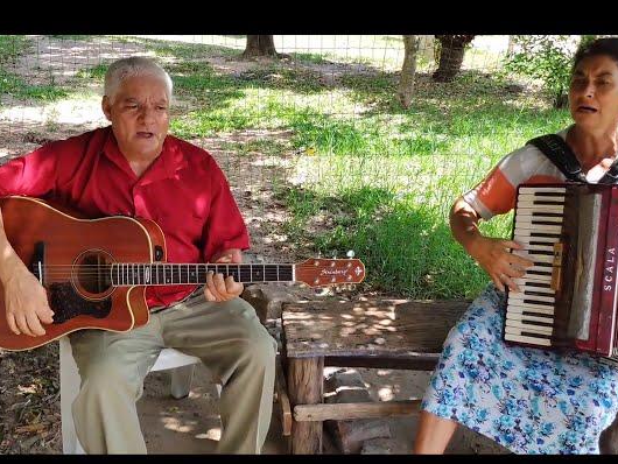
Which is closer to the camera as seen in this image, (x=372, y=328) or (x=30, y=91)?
(x=372, y=328)

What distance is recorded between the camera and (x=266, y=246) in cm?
500

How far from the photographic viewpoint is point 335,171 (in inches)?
241

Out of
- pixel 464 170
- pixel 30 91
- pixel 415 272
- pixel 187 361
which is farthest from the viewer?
pixel 30 91

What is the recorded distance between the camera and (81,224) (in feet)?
8.60

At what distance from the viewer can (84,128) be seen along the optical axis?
23.5 ft

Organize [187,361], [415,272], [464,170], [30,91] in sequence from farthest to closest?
[30,91], [464,170], [415,272], [187,361]

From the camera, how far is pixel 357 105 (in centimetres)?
836

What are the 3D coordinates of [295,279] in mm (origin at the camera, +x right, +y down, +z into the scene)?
(-52, 182, 2601)

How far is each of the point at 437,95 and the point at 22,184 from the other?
701 cm

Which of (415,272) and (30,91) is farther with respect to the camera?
(30,91)

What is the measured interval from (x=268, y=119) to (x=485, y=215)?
16.7 feet

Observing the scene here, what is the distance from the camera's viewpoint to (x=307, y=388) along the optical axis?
2754mm

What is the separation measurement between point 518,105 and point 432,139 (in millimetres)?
2698

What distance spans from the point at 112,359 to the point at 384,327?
1.12m

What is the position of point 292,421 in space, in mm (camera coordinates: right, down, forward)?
(-70, 780, 2775)

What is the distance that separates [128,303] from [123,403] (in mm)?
380

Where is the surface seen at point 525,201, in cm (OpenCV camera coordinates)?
(78, -11, 243)

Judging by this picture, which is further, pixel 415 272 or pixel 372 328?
pixel 415 272

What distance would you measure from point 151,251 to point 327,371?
4.88 ft

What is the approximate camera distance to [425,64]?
32.8ft

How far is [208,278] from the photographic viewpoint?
102 inches

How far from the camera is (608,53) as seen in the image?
2.55m
